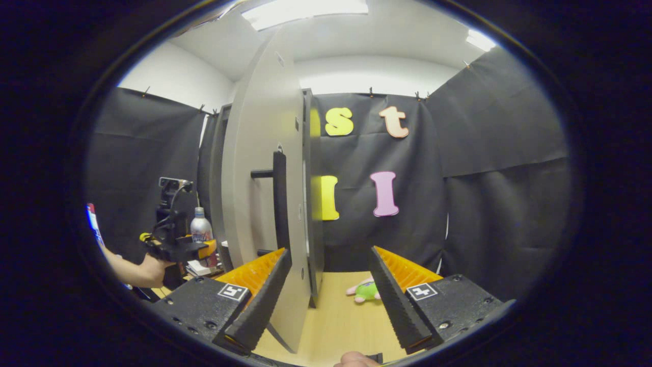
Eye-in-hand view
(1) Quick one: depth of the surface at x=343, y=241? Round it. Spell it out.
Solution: ninety-six centimetres
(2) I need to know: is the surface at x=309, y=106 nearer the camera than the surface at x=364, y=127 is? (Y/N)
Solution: Y
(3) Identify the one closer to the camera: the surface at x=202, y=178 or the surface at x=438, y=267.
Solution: the surface at x=438, y=267
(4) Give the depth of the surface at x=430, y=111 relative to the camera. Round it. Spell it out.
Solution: ninety-three centimetres
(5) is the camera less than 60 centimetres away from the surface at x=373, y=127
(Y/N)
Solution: N
